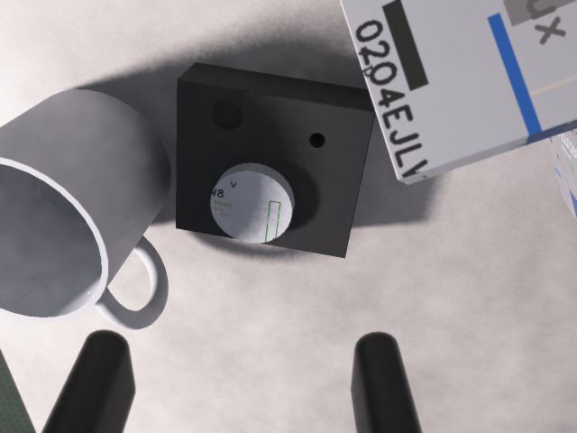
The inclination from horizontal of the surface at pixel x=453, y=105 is 33°.
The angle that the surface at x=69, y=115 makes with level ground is 90°.
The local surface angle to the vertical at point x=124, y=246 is 0°.
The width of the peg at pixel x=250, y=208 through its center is 41 millimetres.
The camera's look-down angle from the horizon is 58°.
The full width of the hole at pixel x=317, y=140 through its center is 8 millimetres.
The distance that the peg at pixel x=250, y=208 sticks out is 9 millimetres.
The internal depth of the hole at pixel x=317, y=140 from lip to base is 15 millimetres.
